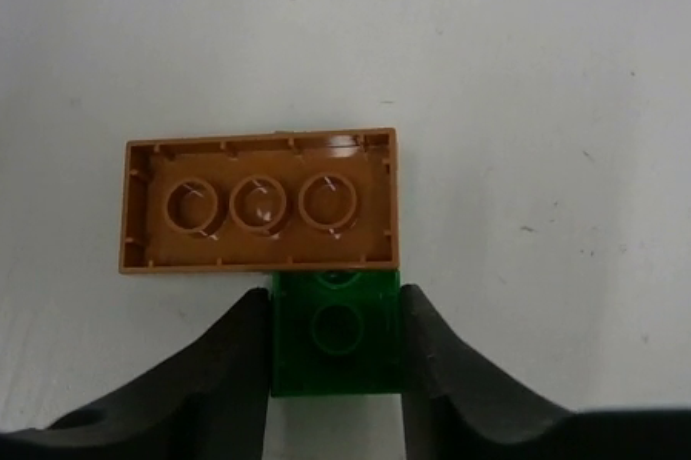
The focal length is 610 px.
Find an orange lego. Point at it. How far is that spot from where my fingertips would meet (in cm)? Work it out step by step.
Where the fingertips would meet: at (337, 303), depth ≈ 14.9 cm
Orange lego: at (279, 200), depth ≈ 14.5 cm
Forward = object depth − fingertip depth = 14.5 − 14.9 = -0.4 cm
Right of the fingertips ≈ -1.4 cm
Down from the fingertips ≈ -2.5 cm
Distance = √(forward² + right² + down²) = √((-0.4)² + (-1.4)² + (-2.5)²) = 2.9 cm
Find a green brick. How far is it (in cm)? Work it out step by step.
Location: (336, 319)
Edge pixels: (335, 271), (339, 393)
Span in the image = √((339 − 335)² + (393 − 271)²) = 122 px
Actual span ≈ 2.8 cm
Depth = focal length × actual span ÷ span in the image = 610 × 2.8 ÷ 122 = 14.0 cm
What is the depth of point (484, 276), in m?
0.168
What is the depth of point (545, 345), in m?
0.168
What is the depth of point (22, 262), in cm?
14.2
